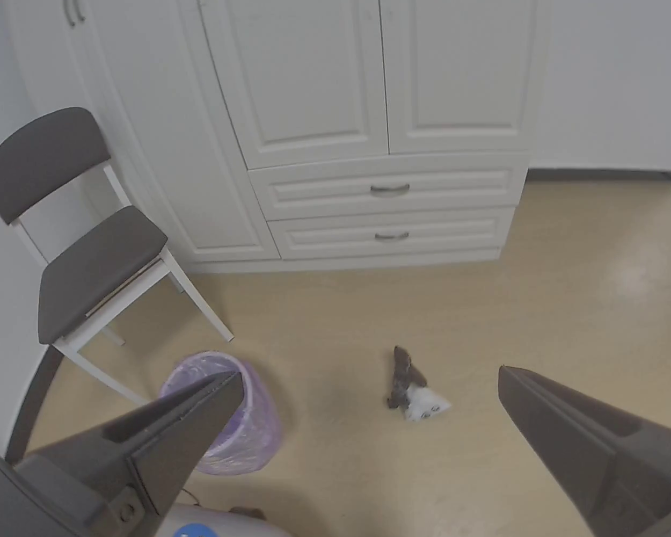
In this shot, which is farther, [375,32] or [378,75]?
[378,75]

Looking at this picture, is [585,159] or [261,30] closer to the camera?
[261,30]

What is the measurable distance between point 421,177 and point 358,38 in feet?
1.274

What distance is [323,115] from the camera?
61.9 cm

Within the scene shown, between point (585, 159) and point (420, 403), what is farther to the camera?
point (585, 159)

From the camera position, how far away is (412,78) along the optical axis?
525 mm

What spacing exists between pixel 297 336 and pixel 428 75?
81.2cm

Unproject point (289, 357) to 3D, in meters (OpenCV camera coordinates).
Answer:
(-0.142, 0.270, 0.839)

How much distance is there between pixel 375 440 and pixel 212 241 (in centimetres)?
82.9

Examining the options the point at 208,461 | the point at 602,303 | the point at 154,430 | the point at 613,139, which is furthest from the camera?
the point at 613,139

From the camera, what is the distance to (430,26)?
0.434m

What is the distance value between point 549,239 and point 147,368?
5.298 ft

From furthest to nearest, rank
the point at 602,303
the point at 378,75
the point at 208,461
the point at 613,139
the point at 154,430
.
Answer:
the point at 613,139, the point at 602,303, the point at 378,75, the point at 208,461, the point at 154,430

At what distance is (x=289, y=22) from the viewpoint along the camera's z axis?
461 mm

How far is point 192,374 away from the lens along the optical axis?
1.973 ft

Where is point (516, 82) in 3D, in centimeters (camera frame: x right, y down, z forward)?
(42.3, -43.1, 48.4)

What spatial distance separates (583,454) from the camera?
1.77 inches

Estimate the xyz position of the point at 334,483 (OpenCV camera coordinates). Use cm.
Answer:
(-1.4, 51.0, 58.1)

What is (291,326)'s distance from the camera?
2.993 ft

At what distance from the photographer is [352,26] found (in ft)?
1.500

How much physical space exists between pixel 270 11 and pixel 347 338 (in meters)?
0.878

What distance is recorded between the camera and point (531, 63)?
0.441m

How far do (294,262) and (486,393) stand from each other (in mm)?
754
